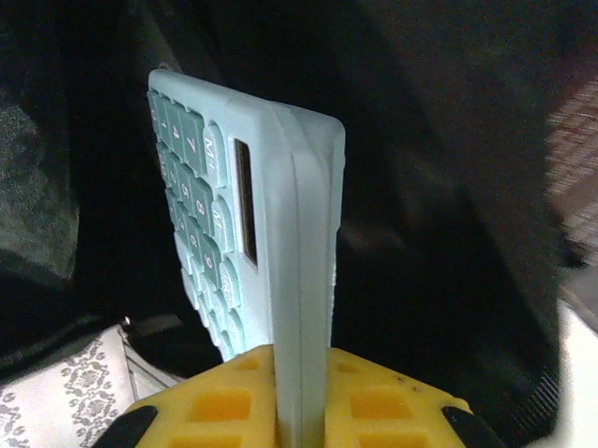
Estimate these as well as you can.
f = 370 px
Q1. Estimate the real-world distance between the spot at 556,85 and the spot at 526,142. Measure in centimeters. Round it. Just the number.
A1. 3

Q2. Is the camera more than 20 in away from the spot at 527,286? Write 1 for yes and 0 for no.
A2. 0

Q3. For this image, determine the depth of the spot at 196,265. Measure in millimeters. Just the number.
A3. 163

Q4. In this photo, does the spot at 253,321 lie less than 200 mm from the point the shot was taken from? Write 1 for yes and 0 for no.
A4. 1

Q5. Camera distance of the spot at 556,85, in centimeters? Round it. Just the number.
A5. 16

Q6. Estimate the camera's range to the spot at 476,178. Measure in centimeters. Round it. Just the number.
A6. 20

